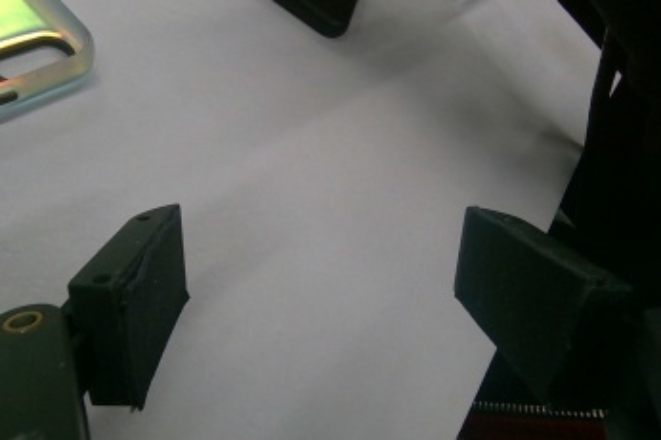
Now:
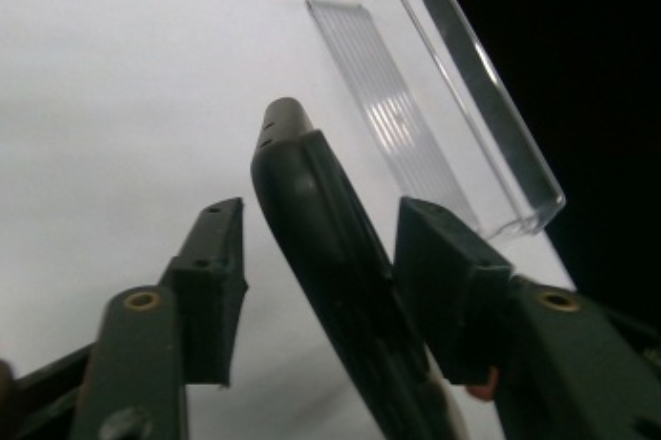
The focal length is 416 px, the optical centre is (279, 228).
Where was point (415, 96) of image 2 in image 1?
out of view
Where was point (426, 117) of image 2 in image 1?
out of view
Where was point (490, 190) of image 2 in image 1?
out of view
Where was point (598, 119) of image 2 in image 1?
out of view
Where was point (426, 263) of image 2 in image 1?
on the gripper
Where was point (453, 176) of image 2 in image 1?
out of view
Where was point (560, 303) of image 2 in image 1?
on the gripper
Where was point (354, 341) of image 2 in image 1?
moved
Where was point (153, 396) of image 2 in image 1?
on the gripper
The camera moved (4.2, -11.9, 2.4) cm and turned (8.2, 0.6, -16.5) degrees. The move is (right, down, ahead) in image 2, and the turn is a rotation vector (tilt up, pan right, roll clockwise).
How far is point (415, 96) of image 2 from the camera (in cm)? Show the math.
In image 1: out of view, so can't triangulate
Estimated depth ≈ 40.2 cm
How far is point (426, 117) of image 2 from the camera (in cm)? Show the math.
In image 1: out of view, so can't triangulate
Estimated depth ≈ 40.0 cm
